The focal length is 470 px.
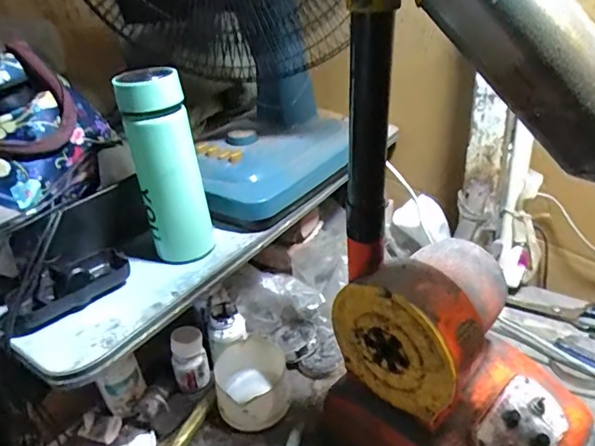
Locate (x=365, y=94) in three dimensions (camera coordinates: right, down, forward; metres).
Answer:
(0.052, -0.098, 0.364)

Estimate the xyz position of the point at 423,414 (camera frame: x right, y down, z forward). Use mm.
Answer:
(114, 174, 432)

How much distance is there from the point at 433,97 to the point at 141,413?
2.264ft

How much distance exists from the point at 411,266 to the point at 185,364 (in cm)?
31.4

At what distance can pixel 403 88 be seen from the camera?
817 mm

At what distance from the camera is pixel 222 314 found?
0.626 m

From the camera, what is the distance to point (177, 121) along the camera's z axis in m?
0.460

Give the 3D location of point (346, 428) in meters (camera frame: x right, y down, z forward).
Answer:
(0.053, 0.226, 0.521)

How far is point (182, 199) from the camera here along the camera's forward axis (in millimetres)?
513

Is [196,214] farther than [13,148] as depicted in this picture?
Yes

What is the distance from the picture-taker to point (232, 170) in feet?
1.951

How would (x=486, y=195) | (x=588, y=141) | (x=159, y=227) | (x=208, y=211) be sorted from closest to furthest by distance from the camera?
(x=588, y=141), (x=159, y=227), (x=208, y=211), (x=486, y=195)

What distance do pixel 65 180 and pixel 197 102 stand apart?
394 mm

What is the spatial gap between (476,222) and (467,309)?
31.0 centimetres

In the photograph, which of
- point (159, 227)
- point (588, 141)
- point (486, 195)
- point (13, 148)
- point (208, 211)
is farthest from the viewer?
point (486, 195)

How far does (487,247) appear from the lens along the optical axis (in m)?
0.722

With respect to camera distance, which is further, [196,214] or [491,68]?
[196,214]

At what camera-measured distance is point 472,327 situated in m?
0.405

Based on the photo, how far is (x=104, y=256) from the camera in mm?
520

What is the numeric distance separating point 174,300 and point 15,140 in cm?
21.9

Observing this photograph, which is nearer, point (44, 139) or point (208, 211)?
point (44, 139)

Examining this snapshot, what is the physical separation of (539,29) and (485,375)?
350mm

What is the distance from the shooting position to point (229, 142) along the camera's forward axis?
0.660 metres
